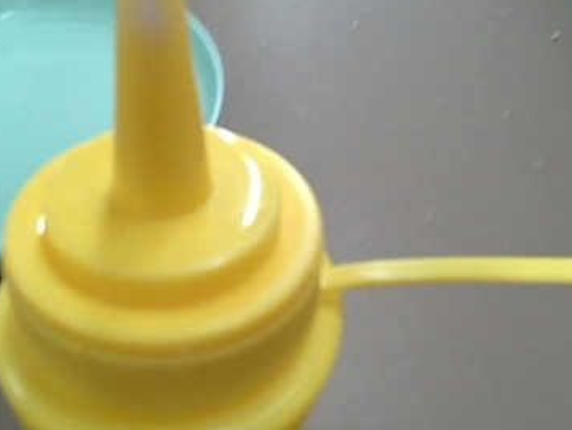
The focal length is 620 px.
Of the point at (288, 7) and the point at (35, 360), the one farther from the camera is the point at (288, 7).
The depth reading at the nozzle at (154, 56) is 6.3 cm.
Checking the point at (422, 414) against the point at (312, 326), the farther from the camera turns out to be the point at (422, 414).
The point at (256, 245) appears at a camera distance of 7.2 cm.
